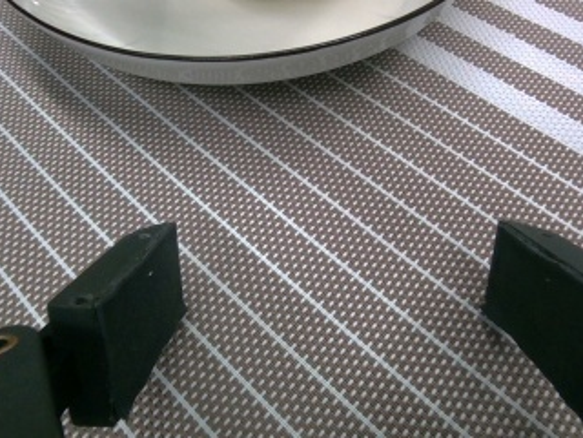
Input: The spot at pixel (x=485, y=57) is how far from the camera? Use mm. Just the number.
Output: 139
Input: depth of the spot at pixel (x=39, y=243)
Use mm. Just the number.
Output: 114
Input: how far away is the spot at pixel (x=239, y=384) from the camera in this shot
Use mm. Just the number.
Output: 95
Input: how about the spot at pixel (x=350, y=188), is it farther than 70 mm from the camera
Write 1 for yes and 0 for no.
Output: 1
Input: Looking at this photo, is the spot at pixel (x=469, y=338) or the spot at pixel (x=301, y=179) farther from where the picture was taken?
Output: spot at pixel (x=301, y=179)
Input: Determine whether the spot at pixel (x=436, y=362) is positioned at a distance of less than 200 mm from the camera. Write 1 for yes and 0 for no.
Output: 1
